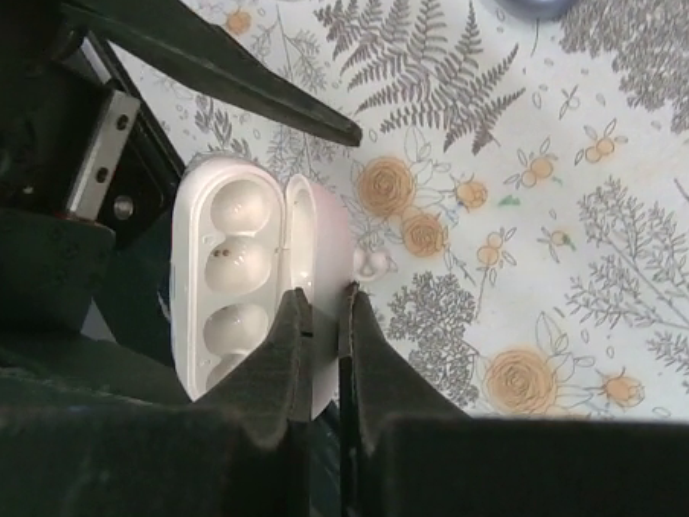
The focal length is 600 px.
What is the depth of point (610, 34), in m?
0.345
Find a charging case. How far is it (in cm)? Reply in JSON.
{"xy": [252, 241], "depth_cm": 14.7}
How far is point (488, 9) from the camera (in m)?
0.375
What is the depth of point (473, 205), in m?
0.371
